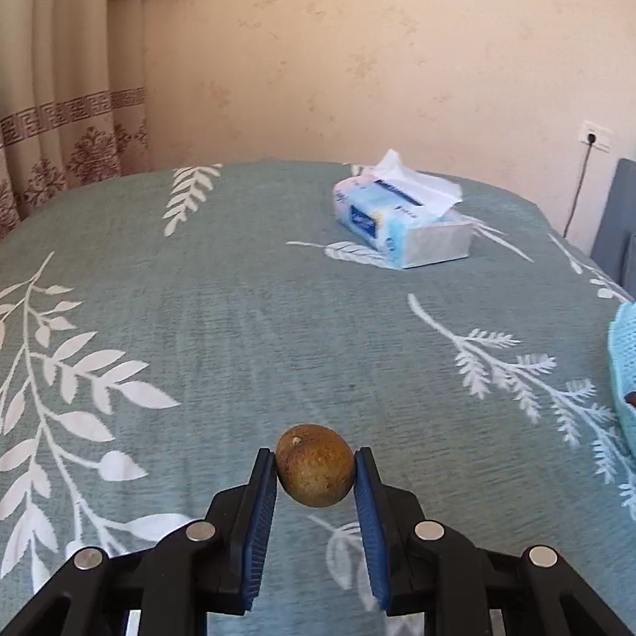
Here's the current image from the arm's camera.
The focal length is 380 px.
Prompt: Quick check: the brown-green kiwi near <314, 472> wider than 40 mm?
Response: no

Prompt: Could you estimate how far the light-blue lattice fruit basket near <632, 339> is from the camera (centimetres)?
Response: 23.0 cm

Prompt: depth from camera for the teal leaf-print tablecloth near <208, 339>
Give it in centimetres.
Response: 25.0 cm

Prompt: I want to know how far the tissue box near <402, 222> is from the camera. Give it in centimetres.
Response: 30.1 cm

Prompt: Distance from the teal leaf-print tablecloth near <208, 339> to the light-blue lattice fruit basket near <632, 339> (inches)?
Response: 13.2 in

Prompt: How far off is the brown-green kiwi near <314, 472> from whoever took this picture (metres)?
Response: 0.107 m

